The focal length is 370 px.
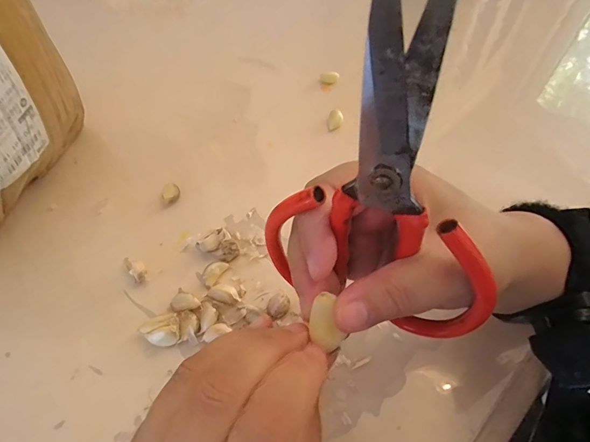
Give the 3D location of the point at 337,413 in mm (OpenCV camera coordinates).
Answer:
(29, 132, 252)

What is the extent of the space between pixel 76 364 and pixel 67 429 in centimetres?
4.3

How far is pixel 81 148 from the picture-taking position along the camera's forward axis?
397mm

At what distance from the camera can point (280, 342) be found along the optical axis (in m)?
0.138

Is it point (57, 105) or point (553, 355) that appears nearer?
point (553, 355)

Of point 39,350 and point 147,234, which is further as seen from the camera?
point 147,234

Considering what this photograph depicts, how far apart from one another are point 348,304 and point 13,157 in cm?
28.5

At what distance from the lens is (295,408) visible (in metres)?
0.112

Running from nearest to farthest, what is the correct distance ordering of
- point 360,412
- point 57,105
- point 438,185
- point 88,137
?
point 438,185 < point 360,412 < point 57,105 < point 88,137

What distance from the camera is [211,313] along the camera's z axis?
11.12 inches

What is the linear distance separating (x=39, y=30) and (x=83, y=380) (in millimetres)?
268

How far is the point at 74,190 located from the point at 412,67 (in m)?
0.367

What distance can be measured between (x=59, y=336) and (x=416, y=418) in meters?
0.274

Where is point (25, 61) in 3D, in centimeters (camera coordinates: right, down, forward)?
(-19.8, -11.7, 26.8)

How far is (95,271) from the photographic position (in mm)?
316

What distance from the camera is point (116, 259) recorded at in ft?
1.053

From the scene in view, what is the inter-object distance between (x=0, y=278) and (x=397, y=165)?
0.352 m

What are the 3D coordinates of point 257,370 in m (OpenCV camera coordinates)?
(-0.013, 0.051, 0.126)

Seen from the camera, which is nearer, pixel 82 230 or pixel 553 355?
pixel 553 355

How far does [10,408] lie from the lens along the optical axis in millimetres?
257

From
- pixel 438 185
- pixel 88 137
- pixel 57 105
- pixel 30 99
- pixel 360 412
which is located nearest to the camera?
pixel 438 185

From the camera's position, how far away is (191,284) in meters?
0.308

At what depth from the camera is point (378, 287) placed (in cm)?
14.7
